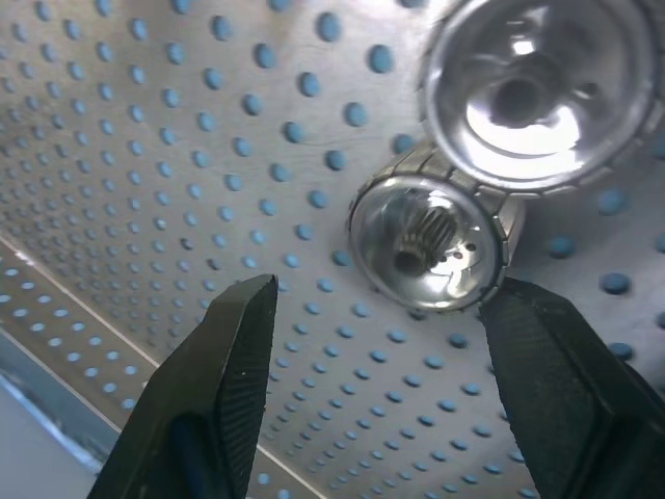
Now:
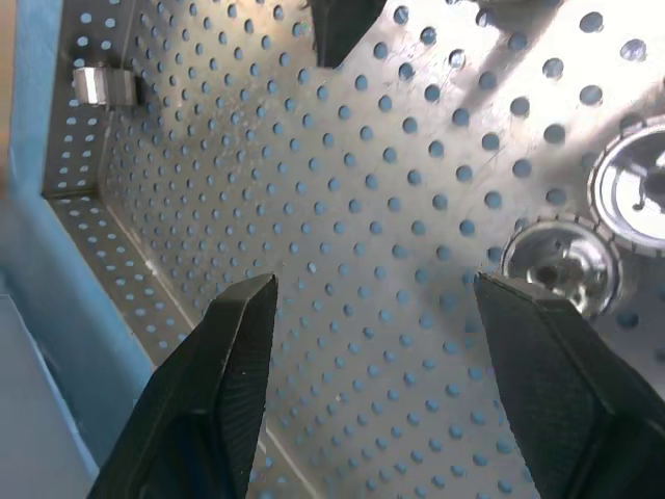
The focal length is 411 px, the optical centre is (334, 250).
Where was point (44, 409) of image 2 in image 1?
[12, 417]
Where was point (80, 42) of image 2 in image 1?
out of view
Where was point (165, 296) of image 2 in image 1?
[51, 286]
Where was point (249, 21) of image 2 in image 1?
out of view
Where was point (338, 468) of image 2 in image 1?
[271, 426]
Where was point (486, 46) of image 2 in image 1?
out of view
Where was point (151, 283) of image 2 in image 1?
[29, 275]
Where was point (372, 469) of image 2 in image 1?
[301, 422]
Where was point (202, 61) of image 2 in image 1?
out of view
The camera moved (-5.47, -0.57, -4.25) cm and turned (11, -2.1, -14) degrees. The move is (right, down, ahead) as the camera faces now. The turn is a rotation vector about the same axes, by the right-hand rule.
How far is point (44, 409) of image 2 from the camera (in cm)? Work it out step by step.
Match in image 1: (12, 417)
Lens distortion: too large to triangulate
Depth ≈ 49.7 cm
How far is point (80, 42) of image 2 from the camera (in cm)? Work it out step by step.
Match in image 1: out of view, so can't triangulate
Depth ≈ 25.3 cm
